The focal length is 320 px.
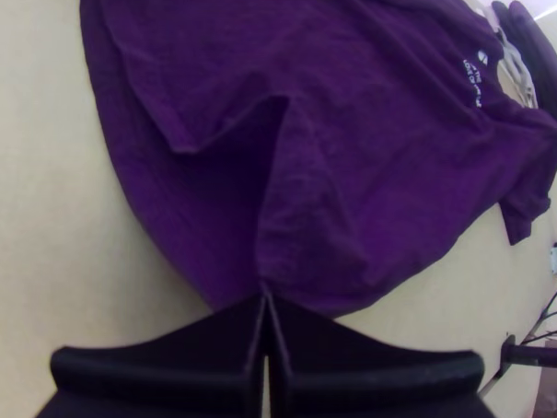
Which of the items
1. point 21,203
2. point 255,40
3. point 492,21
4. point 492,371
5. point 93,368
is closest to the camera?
point 93,368

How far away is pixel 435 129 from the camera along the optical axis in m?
0.298

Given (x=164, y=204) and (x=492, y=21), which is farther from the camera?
(x=492, y=21)

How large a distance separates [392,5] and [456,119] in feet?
0.513

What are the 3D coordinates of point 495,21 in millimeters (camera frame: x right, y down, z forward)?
(453, -391, 455)

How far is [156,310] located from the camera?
160 millimetres

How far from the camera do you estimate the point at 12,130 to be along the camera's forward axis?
13.5 cm

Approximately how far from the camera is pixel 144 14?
18.3cm

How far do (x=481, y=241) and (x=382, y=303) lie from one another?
186 millimetres

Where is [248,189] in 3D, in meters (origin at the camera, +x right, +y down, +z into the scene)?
(-0.018, -0.012, 0.190)

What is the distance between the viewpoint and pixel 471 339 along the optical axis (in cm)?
29.1

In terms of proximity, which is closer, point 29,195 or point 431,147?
point 29,195

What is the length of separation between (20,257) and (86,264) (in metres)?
0.040

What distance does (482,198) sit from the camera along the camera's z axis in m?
0.305

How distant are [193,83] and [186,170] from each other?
62 millimetres

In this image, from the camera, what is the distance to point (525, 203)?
0.358 m

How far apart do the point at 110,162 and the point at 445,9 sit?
0.457 m

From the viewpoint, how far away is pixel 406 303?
24.6 centimetres

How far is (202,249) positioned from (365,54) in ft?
0.763

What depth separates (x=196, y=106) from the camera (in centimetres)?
19.0

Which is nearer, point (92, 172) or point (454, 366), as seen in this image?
point (454, 366)

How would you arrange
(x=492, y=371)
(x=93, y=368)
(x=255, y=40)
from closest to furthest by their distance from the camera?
(x=93, y=368) → (x=255, y=40) → (x=492, y=371)

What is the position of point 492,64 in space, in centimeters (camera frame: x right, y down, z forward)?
(38.6, -26.1, 43.3)
